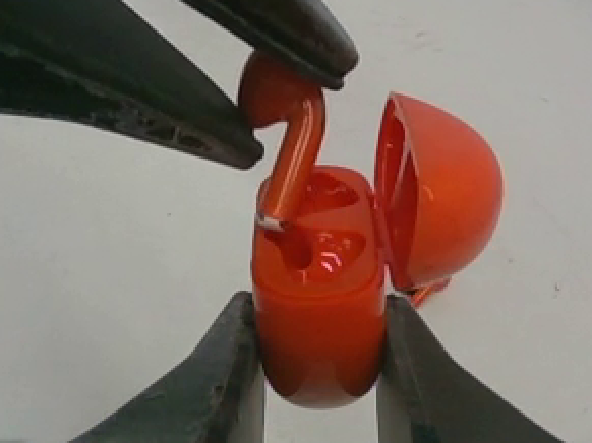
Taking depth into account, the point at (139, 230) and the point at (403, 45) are 10 in apart.
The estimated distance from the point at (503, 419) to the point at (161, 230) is 12 in.
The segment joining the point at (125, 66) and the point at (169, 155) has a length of 13 in.
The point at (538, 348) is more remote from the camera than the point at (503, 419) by 11 in.
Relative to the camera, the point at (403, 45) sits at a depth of 22 in.
